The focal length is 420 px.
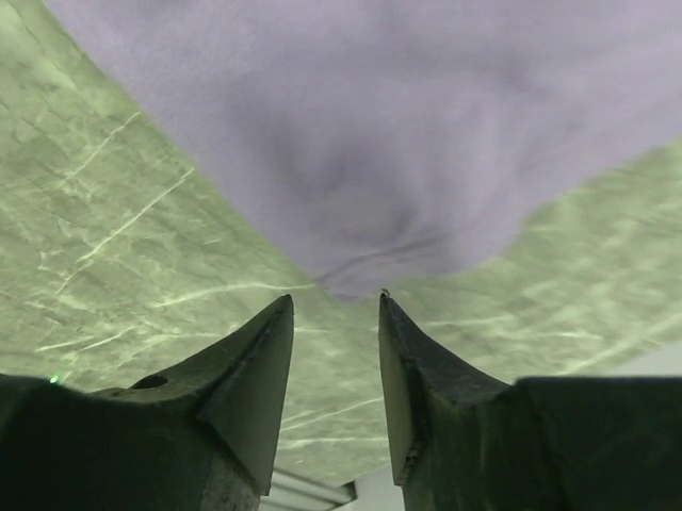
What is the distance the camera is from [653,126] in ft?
0.53

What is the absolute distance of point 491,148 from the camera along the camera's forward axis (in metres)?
0.15

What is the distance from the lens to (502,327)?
0.24 metres

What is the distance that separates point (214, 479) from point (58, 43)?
10.9cm

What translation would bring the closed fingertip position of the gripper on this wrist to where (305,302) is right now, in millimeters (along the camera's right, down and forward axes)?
(-15, 4, 42)

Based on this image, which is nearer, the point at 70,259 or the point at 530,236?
the point at 70,259

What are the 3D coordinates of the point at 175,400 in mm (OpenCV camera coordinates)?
(-23, 20, 56)

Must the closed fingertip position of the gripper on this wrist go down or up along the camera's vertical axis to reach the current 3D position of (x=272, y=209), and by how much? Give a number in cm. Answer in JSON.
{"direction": "up", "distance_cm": 3.4}

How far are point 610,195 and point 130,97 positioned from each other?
7.49 inches

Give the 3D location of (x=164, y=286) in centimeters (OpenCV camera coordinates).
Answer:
(-7.4, 1.3, 16.7)

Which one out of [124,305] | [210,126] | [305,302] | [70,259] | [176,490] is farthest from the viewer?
[305,302]

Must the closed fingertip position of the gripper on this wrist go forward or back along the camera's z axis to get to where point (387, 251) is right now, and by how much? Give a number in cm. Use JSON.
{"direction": "forward", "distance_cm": 3.0}

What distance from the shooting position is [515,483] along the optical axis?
0.04m

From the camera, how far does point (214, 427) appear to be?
65 mm

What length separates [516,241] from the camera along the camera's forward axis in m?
0.19

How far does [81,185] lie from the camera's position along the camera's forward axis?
130mm

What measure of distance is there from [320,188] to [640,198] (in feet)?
0.49

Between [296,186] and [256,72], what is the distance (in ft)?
0.14

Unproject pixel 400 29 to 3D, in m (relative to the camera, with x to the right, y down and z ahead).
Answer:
(0.014, -0.064, 0.118)

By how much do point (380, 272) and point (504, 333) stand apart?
10.6 cm

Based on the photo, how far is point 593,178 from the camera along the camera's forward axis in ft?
0.57

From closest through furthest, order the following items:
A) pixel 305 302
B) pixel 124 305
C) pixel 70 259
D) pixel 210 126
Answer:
1. pixel 210 126
2. pixel 70 259
3. pixel 124 305
4. pixel 305 302

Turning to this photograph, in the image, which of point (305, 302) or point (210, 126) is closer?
point (210, 126)

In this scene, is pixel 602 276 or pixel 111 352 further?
pixel 602 276

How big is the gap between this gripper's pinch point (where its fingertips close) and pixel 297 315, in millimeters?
52

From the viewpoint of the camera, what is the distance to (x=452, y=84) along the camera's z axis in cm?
13.3

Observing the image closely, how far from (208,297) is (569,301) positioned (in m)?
0.20
